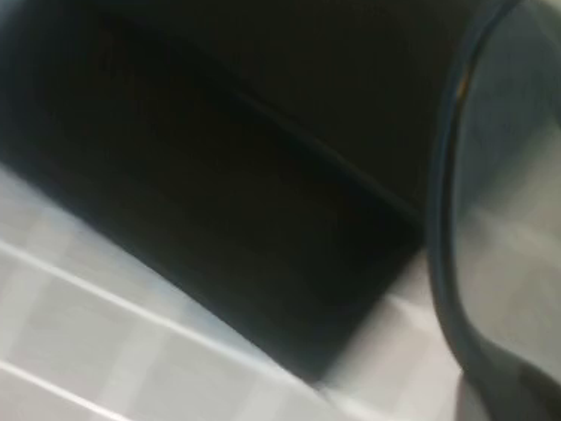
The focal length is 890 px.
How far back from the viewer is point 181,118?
30.0 cm

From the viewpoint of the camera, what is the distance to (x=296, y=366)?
30.9 cm

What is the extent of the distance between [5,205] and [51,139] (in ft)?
0.095

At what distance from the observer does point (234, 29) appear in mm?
298

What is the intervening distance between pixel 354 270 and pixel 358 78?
63mm

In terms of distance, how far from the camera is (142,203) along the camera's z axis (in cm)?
30.2

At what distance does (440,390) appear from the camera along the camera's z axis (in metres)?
0.310

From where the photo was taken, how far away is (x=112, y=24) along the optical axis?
0.301 metres

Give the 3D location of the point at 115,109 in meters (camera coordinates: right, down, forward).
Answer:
(-0.056, -0.034, 0.302)

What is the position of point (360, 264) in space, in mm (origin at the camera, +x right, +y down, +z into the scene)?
(27, 18, 303)

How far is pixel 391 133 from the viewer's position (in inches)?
11.77

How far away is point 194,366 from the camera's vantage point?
31.0 cm

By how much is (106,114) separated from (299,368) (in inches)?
4.29

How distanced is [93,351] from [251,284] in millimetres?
62

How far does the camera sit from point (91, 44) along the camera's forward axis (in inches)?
11.88

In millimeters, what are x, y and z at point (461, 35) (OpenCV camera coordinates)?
(57, -56, 299)

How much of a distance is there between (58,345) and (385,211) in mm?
123
